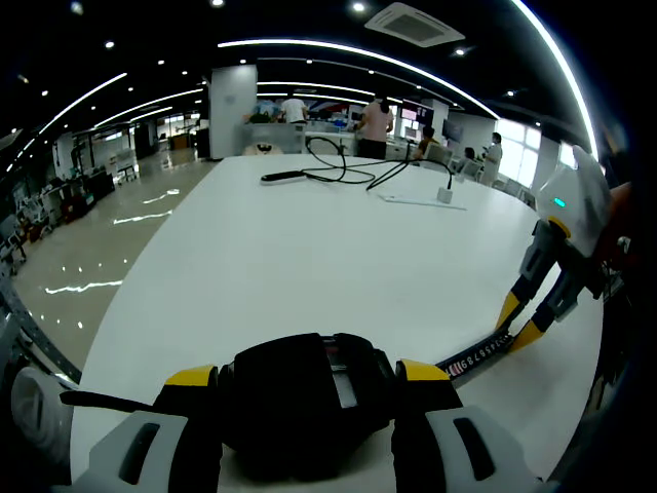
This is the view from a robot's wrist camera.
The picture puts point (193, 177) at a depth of 2.983 m.
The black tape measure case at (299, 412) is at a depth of 0.061 m.
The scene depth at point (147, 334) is 0.148 m.
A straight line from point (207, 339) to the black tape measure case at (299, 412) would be 0.129 m long.
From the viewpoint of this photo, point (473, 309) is 0.198 m away.
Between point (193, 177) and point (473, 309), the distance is 3.785 m.
